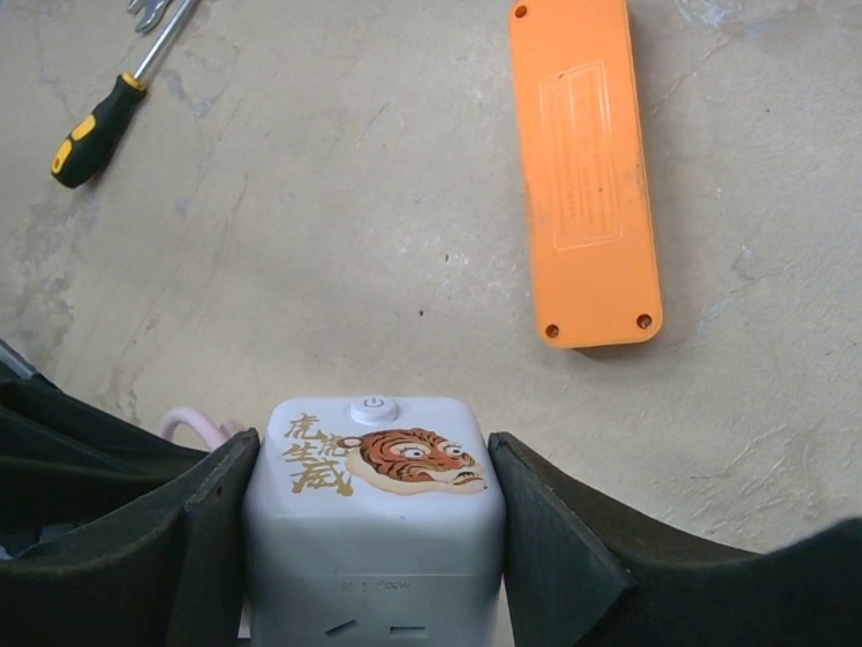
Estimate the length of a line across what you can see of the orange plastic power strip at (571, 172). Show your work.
Actual span ≈ 4.8 cm
Endpoints: (525, 177), (645, 164)
Span in pixels = √((645 - 525)² + (177 - 164)²) = 121 px
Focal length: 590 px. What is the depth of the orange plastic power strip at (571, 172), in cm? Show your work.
Depth = focal length × actual span / span in pixels = 590 × 4.8 / 121 = 23.4 cm
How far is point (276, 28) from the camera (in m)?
0.374
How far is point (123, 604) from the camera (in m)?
0.063
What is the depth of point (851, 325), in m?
0.220
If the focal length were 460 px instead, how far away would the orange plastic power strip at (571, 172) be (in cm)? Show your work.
Depth = focal length × actual span / span in pixels = 460 × 4.8 / 121 = 18.2 cm
